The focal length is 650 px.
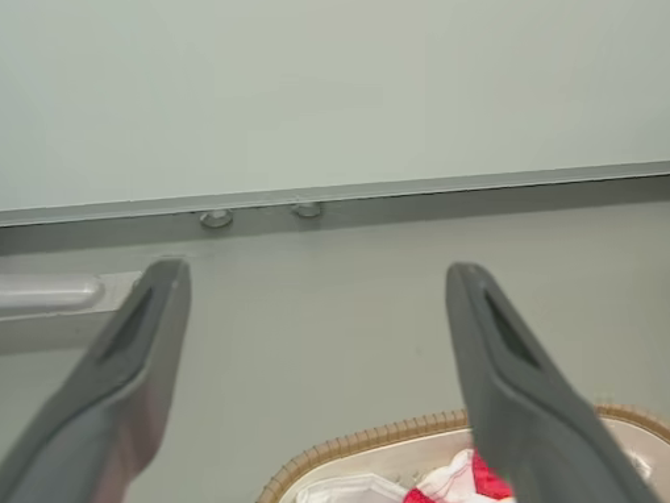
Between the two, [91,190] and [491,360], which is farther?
[91,190]

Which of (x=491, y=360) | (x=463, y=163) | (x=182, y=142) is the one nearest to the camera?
(x=491, y=360)

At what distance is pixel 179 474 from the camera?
0.534 m

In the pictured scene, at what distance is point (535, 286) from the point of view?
712mm

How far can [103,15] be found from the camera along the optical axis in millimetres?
524

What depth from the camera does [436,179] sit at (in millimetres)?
715

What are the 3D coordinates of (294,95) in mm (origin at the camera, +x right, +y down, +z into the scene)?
(-38, -150, 610)

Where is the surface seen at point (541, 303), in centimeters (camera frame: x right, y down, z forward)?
(22.0, 5.4, 69.5)

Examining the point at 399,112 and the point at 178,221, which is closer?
the point at 399,112

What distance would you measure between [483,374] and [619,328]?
2.137ft

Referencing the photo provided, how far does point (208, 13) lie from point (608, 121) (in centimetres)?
43.8

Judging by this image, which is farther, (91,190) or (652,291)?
(652,291)

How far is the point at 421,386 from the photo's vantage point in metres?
0.612

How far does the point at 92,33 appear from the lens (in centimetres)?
53.3

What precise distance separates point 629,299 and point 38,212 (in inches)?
24.82

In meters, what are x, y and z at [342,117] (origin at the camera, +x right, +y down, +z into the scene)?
(0.009, -0.133, 0.637)

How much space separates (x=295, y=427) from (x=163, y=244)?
283mm

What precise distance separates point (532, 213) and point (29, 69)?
582 mm

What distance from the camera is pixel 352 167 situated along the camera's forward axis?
0.683 meters

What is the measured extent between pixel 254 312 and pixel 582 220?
416 millimetres

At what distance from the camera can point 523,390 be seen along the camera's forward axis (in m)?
0.080

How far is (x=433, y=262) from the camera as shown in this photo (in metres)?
0.733

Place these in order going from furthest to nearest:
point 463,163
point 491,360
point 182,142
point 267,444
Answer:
1. point 463,163
2. point 182,142
3. point 267,444
4. point 491,360
